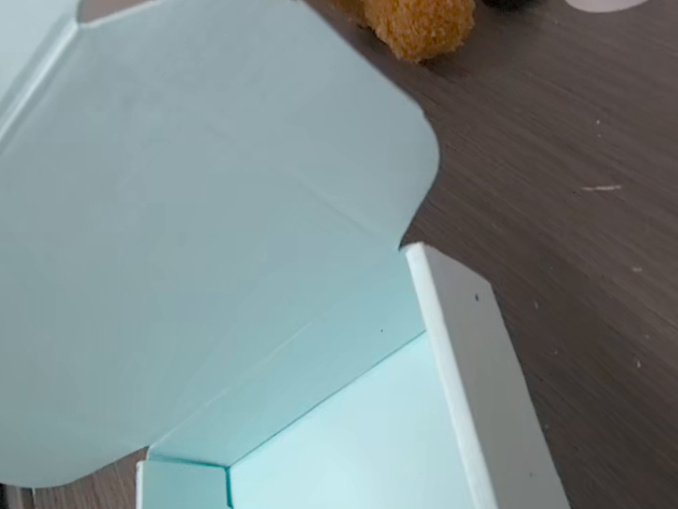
The point at [278, 486] and the point at [506, 464]: distance, in inches?
4.9 inches
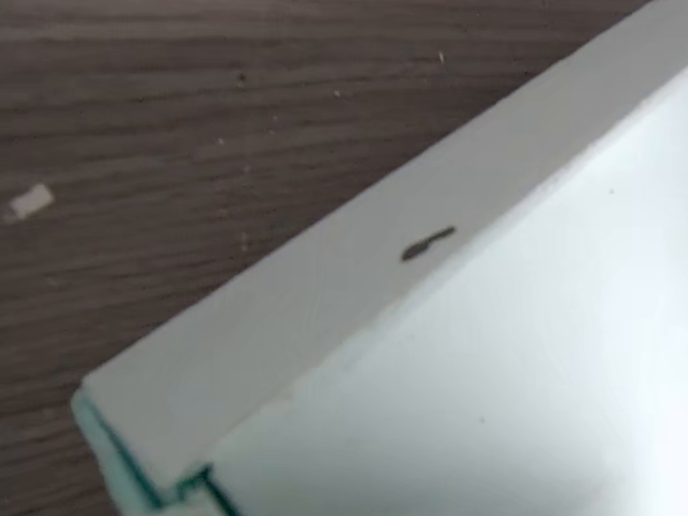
The box at [515, 409] and the point at [253, 261]: distance, in inches?
2.5 inches
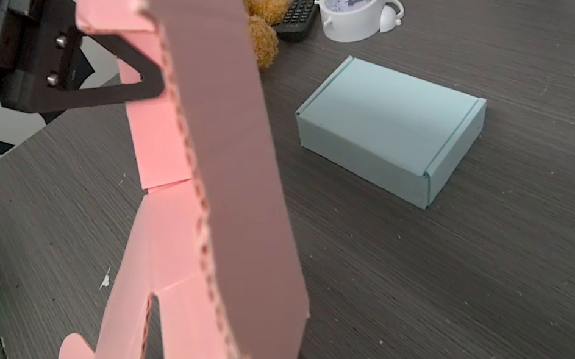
The folded light blue box at [391, 127] and the point at [80, 175]: distance, in inches?
15.3 inches
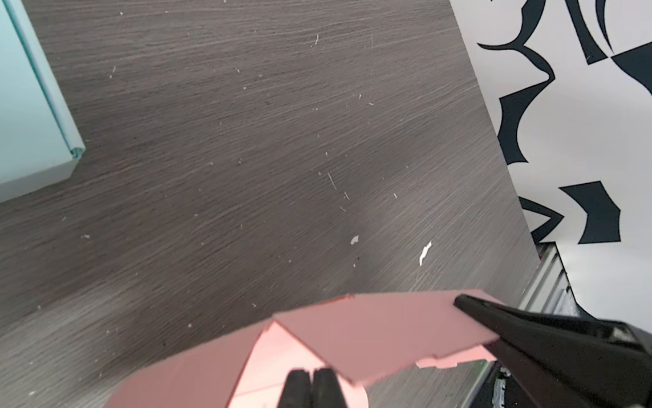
The point at [21, 277] and the point at [155, 5]: distance, in inches?
7.4 inches
